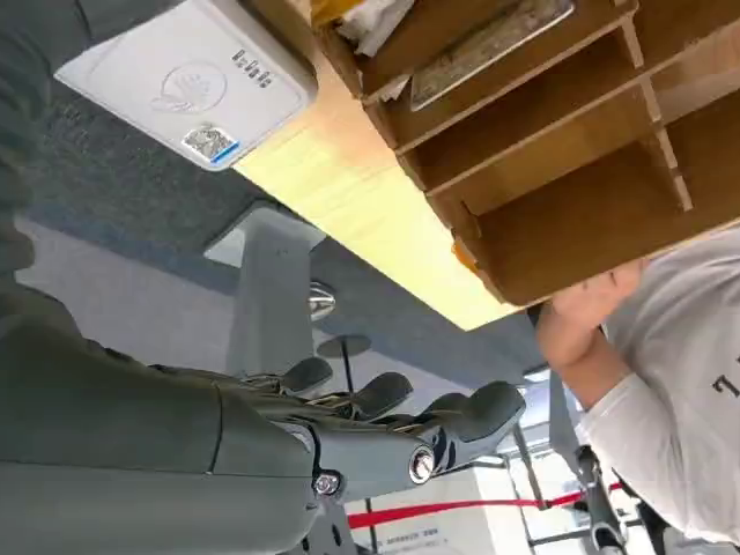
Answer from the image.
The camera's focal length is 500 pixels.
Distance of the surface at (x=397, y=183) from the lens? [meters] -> Its depth is about 0.376 meters.
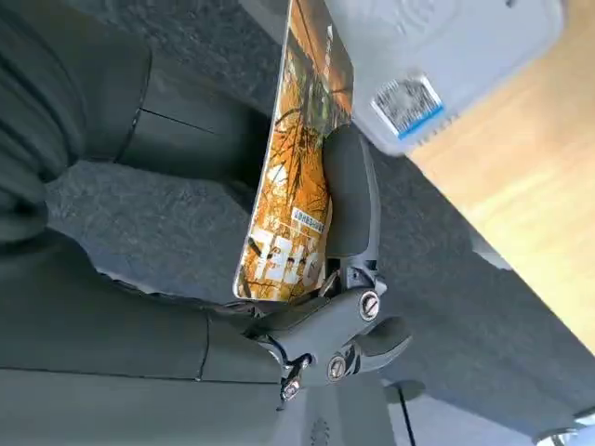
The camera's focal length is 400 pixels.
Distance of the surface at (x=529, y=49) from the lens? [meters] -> Its depth is about 0.142 meters.
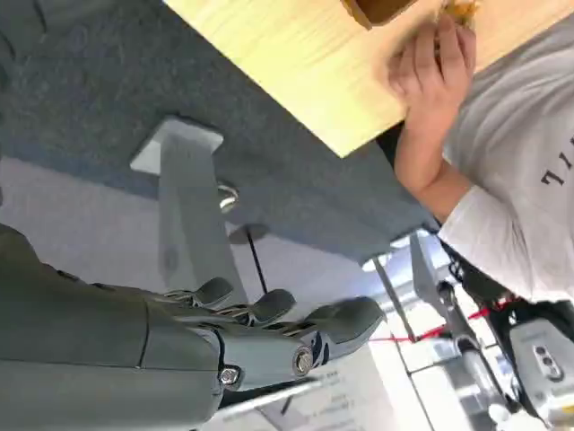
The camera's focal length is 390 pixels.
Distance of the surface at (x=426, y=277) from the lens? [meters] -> Its depth is about 3.373 meters.
